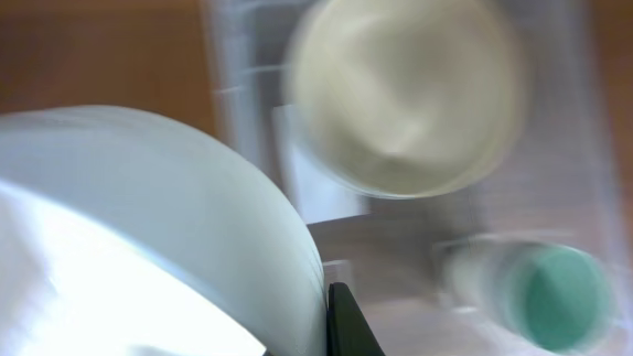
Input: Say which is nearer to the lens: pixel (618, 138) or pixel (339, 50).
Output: pixel (339, 50)
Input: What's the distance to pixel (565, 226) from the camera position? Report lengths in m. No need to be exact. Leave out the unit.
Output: 0.40
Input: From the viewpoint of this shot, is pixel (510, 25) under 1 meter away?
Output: Yes.
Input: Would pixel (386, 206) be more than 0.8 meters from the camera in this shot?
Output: No.
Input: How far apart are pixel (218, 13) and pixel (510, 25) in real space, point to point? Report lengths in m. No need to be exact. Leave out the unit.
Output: 0.33
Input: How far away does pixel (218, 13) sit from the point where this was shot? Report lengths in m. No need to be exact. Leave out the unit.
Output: 0.37
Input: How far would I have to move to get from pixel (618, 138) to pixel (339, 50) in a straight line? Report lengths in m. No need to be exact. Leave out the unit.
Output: 0.36
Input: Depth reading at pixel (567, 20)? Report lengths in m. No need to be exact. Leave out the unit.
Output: 0.42
